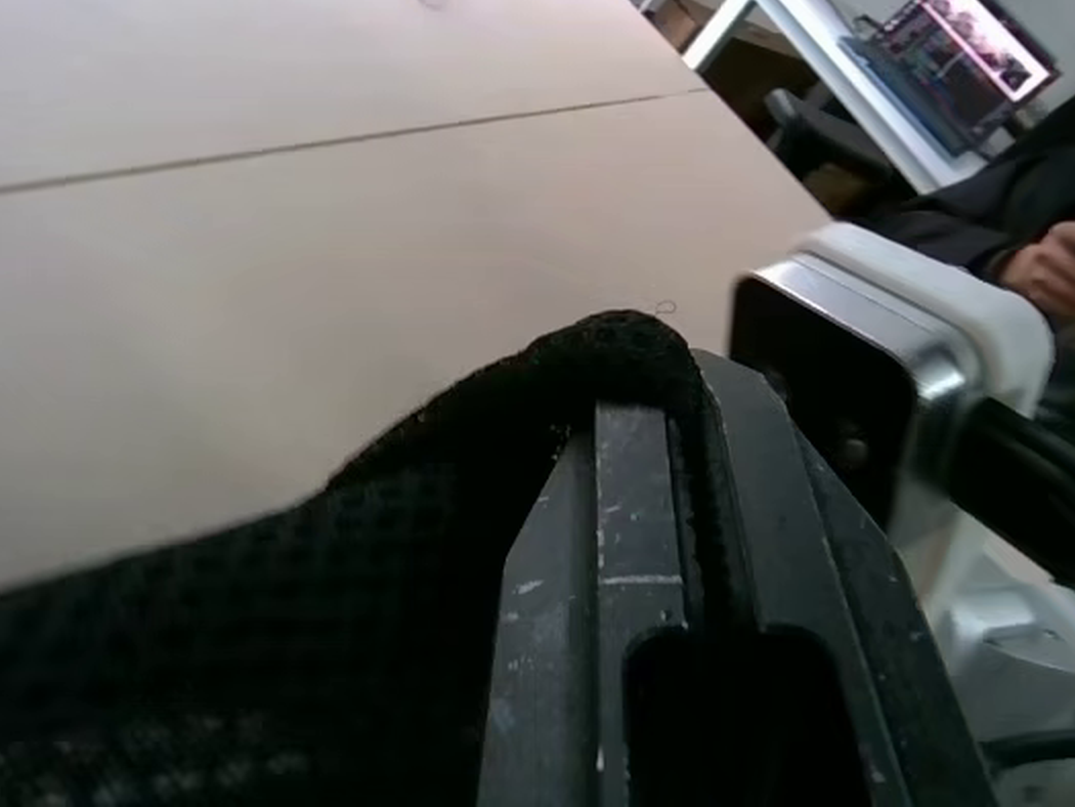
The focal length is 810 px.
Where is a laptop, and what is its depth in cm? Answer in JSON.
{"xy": [951, 58], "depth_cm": 148.0}
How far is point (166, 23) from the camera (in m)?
0.284
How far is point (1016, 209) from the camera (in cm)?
95.1
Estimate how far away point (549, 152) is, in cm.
41.2
